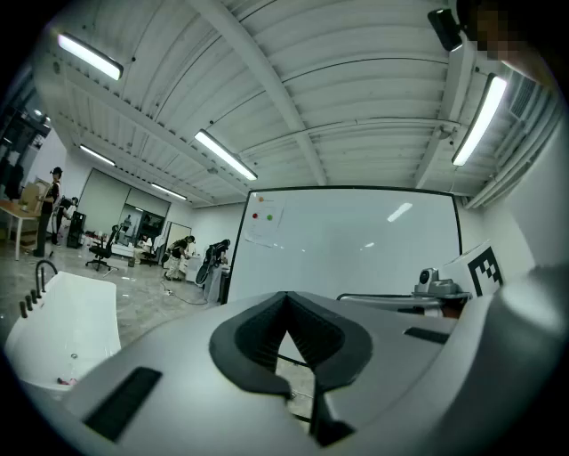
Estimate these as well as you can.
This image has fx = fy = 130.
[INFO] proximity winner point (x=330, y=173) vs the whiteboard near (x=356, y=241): the whiteboard near (x=356, y=241)
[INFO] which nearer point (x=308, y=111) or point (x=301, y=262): point (x=301, y=262)
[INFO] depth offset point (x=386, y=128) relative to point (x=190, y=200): -3.49 m
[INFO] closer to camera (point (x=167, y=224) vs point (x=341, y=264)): point (x=341, y=264)
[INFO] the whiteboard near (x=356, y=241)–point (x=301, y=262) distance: 0.27 m
